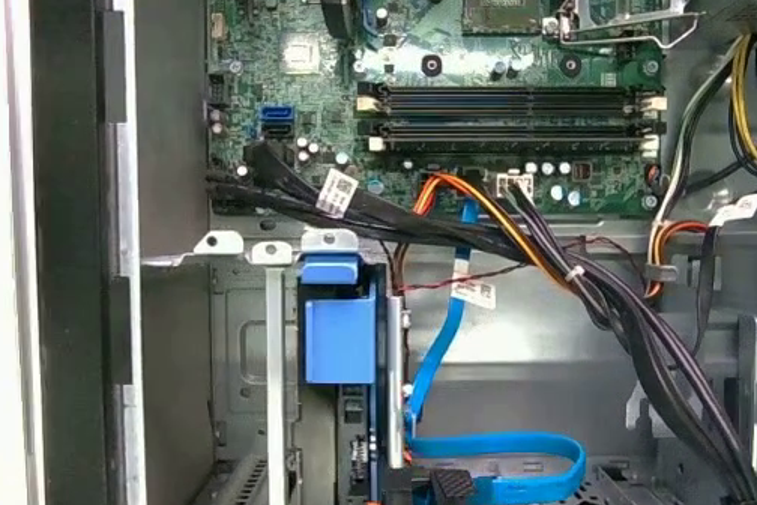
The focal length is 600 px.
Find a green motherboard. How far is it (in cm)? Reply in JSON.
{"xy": [442, 71], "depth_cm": 32.1}
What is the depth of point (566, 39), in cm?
31.7
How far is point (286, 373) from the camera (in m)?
0.19
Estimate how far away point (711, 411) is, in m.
0.23
